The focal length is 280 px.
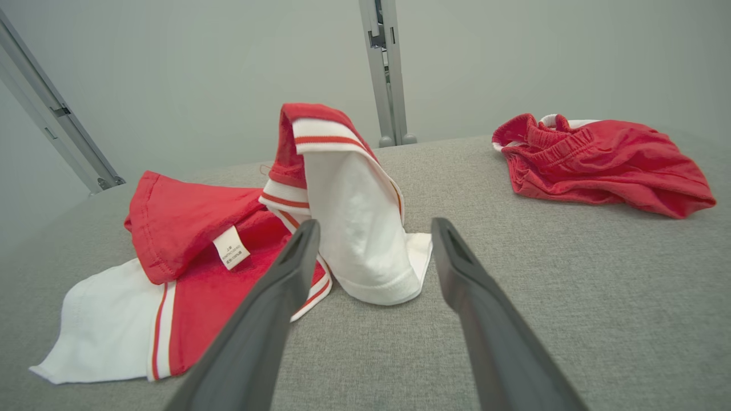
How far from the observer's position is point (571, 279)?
7.86 inches

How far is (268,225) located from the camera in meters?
0.257

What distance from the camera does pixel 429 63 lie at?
0.681 m

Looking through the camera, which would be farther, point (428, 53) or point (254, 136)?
point (254, 136)

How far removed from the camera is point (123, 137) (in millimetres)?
891

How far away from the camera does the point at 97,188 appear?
0.901 m

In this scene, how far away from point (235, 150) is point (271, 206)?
0.797 metres

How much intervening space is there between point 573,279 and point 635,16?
2.379 feet

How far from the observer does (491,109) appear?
72.6cm

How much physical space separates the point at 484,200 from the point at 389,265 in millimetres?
143

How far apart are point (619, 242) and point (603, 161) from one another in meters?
0.072

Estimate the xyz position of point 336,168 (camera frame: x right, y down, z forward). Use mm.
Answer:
(-16, -21, 163)

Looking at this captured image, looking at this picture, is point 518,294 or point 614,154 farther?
point 614,154

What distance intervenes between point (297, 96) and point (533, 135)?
25.23 inches

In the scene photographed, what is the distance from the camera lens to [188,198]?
0.306m

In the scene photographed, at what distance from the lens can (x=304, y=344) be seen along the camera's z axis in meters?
0.196

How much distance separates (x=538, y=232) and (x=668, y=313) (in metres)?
0.094

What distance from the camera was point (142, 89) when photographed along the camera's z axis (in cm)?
79.2

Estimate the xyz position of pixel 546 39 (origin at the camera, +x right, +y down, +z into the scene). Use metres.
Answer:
(0.409, -0.374, 0.619)

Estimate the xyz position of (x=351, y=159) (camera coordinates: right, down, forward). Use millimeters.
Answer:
(-8, -26, 164)

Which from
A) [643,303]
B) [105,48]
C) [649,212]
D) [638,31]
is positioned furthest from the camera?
[105,48]

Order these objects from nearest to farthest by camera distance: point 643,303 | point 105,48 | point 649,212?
point 643,303 → point 649,212 → point 105,48

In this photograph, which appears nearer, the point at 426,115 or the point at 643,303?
the point at 643,303
